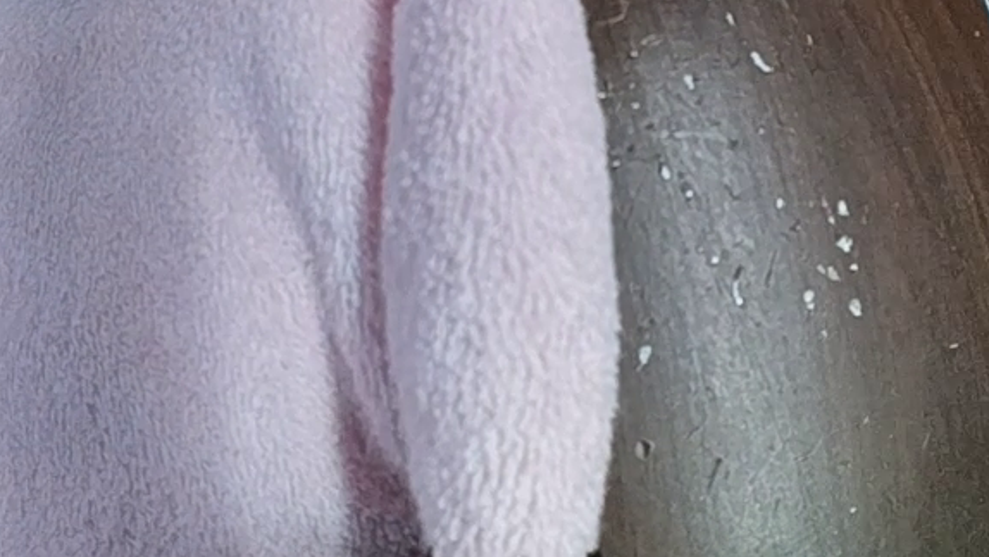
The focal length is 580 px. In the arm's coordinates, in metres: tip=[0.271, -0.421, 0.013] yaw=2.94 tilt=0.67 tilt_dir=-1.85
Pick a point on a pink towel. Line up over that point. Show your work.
Pink towel: pixel (281, 290)
Where the gripper would land: (513, 507)
Offset right in the image ≈ -0.038 m
Offset up in the image ≈ 0.038 m
Image right, in the arm's axes = (cos(yaw), sin(yaw)) = (cos(2.94), sin(2.94)) = (-0.980, 0.200)
Image up, in the arm's axes = (-sin(yaw), cos(yaw)) = (-0.200, -0.980)
Move = offset right × image right + offset up × image up = -0.038 × (-0.980, 0.200) + 0.038 × (-0.200, -0.980) = (0.030, -0.045) m
Target = tip + move = (0.271, -0.421) + (0.030, -0.045) = (0.301, -0.466) m
Length of the move = √(0.030² + (-0.045)²) = 0.054 m
Lined up before the move (within 0.02 m)? 0.054 ≥ 0.02, so no
